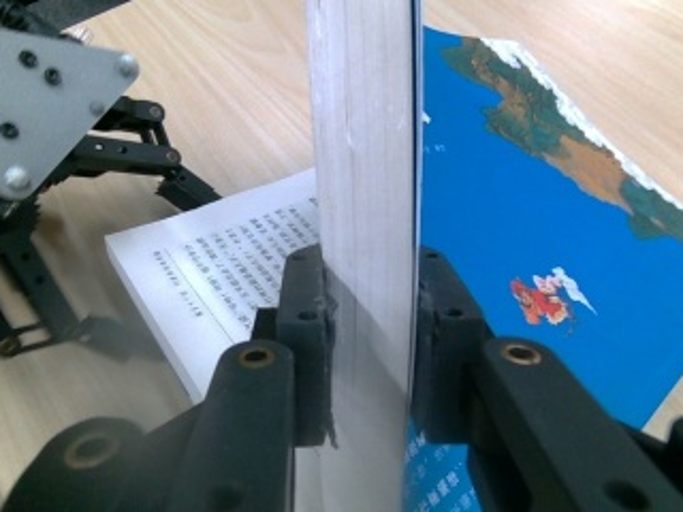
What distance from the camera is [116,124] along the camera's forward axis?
20.4 centimetres

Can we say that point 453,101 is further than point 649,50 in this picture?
No

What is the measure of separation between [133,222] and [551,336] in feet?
0.74

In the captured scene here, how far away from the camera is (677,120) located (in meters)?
0.30

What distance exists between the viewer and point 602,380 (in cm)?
21.7

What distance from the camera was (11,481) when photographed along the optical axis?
197 mm

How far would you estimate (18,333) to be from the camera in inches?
6.60

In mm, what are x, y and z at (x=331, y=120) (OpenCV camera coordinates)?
(-2, -24, 84)

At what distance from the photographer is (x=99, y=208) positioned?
0.26m

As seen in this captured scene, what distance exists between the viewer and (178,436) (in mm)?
62

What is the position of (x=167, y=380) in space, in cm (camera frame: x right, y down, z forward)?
(-8.3, 6.0, 21.8)

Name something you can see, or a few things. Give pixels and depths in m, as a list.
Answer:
- blue cover (553,233): 0.249 m

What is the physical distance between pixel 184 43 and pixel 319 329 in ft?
0.99

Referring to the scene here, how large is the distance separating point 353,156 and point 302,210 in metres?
0.12

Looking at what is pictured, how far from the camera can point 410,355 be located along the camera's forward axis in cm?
9.0

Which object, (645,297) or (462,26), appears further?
(462,26)

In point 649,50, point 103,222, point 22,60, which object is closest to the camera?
point 22,60
